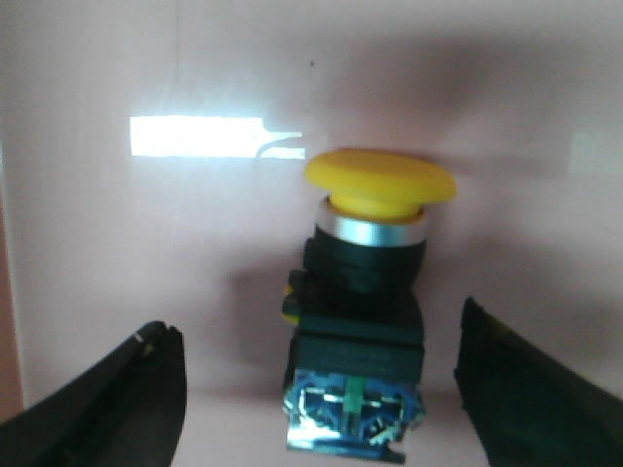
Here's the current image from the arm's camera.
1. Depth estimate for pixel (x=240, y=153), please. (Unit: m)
Roughly 0.141 m from the viewpoint.
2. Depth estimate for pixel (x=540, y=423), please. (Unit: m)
Roughly 0.078 m from the viewpoint.
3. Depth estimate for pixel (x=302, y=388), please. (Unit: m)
Roughly 0.123 m from the viewpoint.
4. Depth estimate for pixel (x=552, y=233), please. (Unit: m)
Roughly 0.142 m from the viewpoint.
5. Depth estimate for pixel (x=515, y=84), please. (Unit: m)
Roughly 0.135 m from the viewpoint.
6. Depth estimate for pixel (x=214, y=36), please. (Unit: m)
Roughly 0.135 m from the viewpoint.
